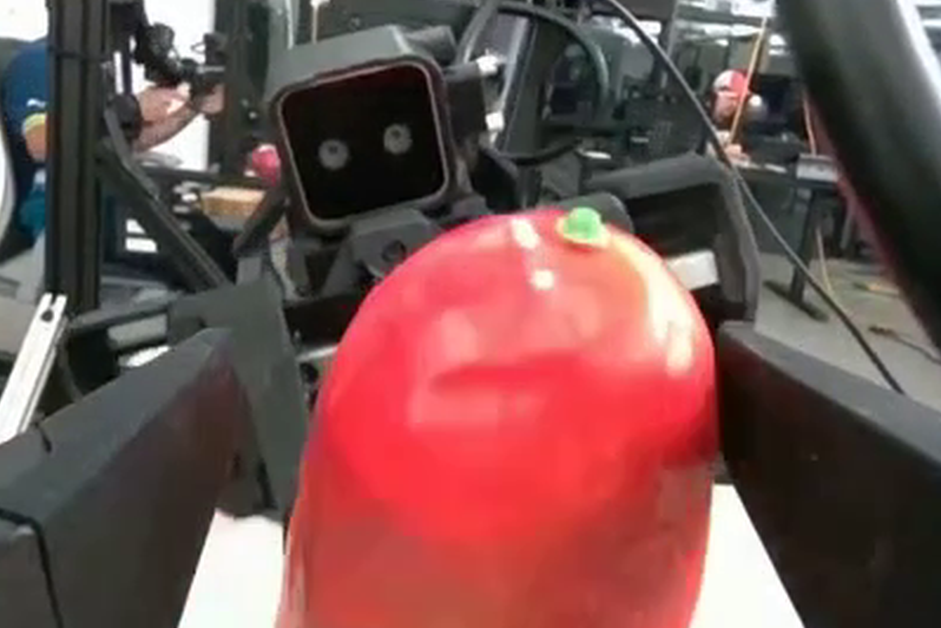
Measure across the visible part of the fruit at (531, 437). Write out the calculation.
Actual span ≈ 5.0 cm
Opposite edges: (310, 437), (718, 437)
Span in the image = 718 - 310 = 408 px
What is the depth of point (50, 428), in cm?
7.4
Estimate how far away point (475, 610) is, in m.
0.084
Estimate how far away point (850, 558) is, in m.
0.079
